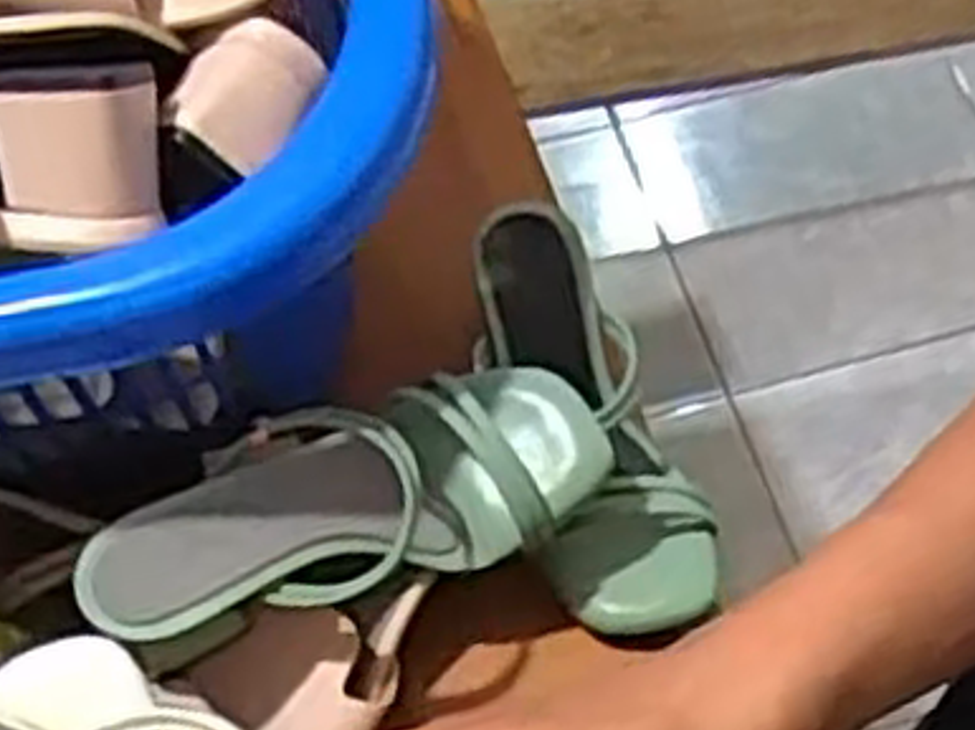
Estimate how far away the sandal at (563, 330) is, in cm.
79.5
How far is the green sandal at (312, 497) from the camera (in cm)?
70.6
